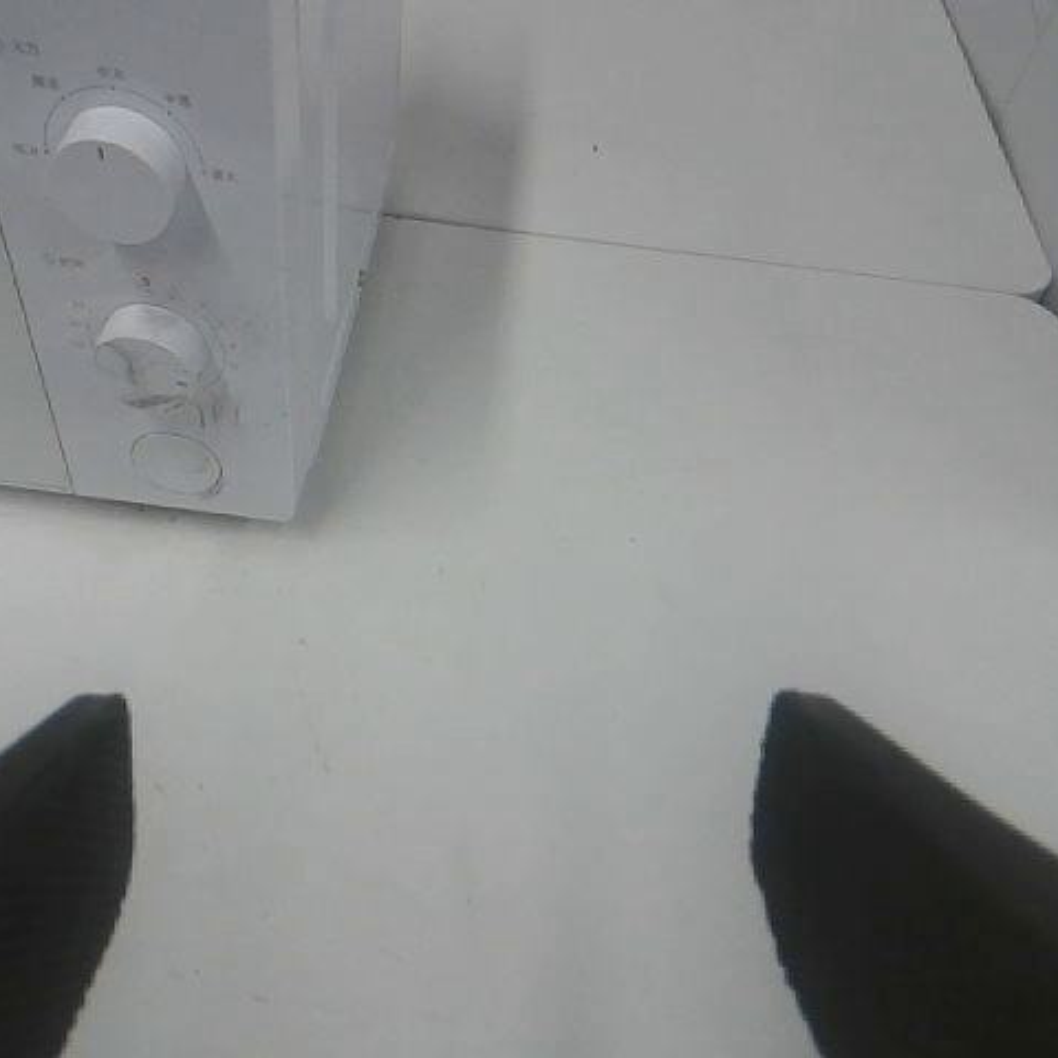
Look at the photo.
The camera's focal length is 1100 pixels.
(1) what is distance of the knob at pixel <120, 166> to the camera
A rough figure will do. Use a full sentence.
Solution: Measured from the camera, the knob at pixel <120, 166> is 0.31 m away.
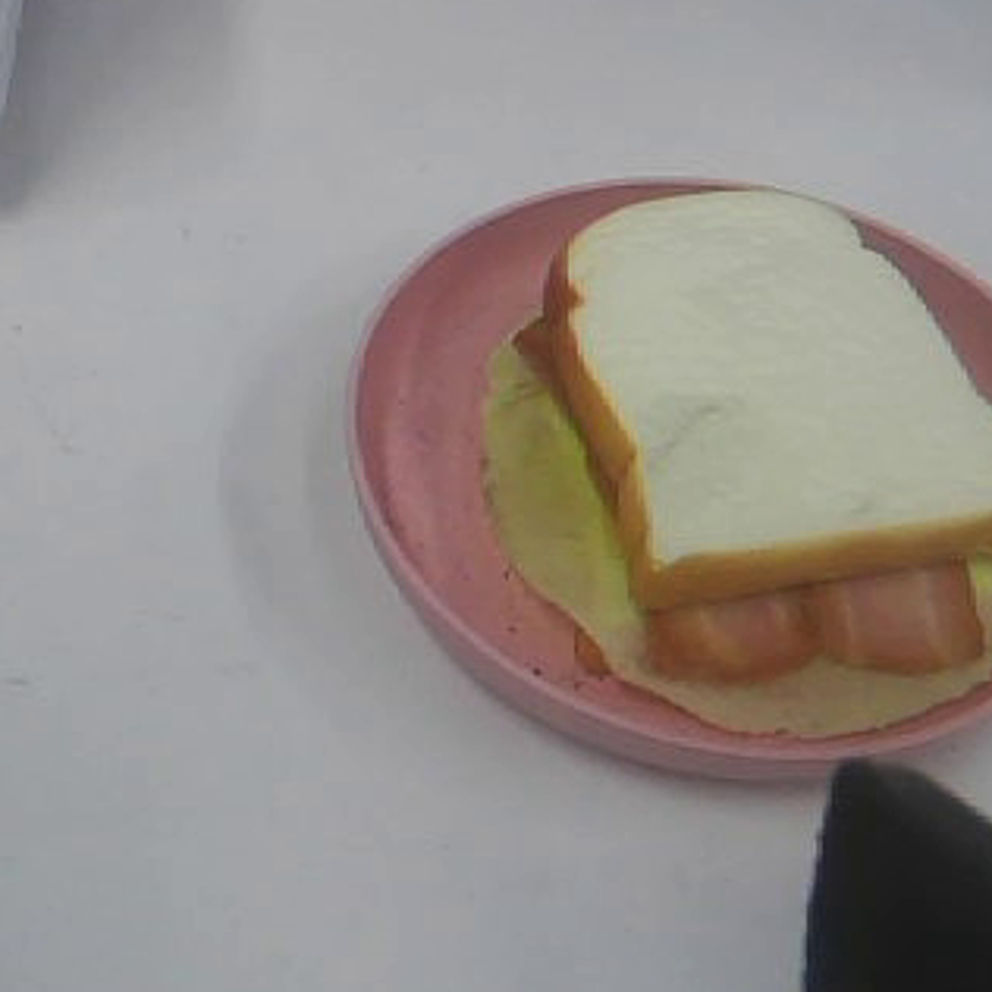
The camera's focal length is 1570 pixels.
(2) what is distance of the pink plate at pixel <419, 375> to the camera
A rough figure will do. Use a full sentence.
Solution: Measured from the camera, the pink plate at pixel <419, 375> is 0.47 m away.
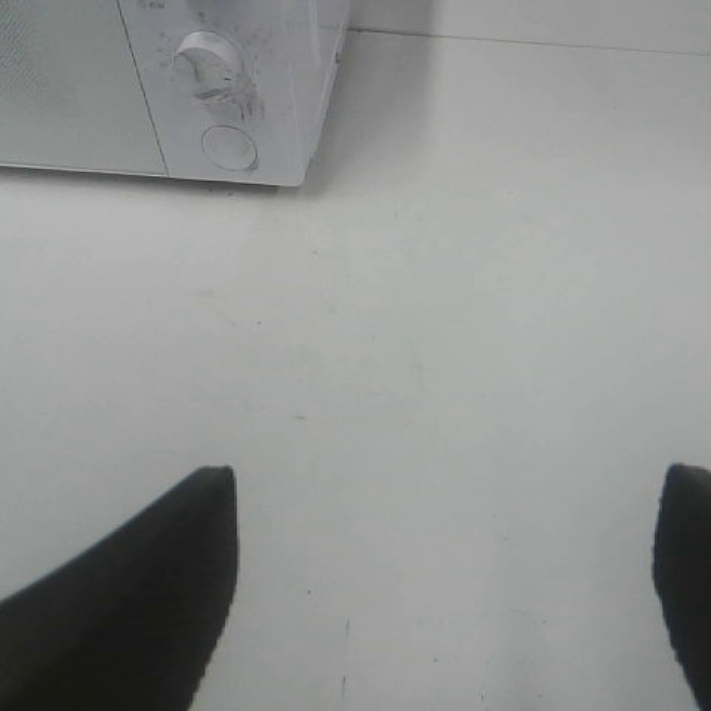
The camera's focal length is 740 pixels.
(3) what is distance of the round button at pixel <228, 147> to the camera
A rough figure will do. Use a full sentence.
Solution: Measured from the camera, the round button at pixel <228, 147> is 0.49 m away.
